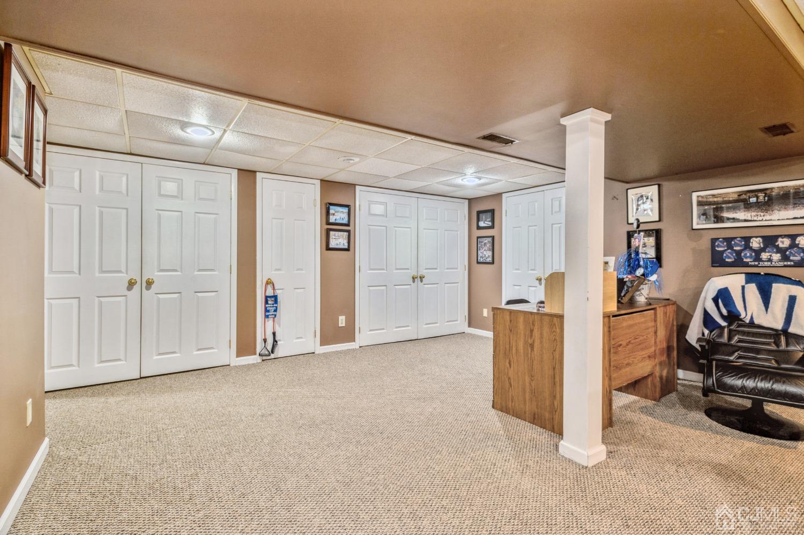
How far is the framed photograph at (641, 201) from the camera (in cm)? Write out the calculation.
Edge pixels: (643, 185), (643, 223)
Physical size ~ 37.6 cm
Apparent size = 223 - 185 = 38 px
Focal length ~ 380 px
Distance = focal length * physical size / apparent size = 380 * 37.6 / 38 = 376.0 cm
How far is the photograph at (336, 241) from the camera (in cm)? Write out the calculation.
Edge pixels: (325, 239), (350, 239)
Physical size ~ 30.5 cm
Apparent size = 350 - 325 = 25 px
Distance = focal length * physical size / apparent size = 380 * 30.5 / 25 = 463.6 cm
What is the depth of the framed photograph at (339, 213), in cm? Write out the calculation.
Edge pixels: (325, 214), (350, 214)
Physical size ~ 30.1 cm
Apparent size = 350 - 325 = 25 px
Distance = focal length * physical size / apparent size = 380 * 30.1 / 25 = 457.5 cm
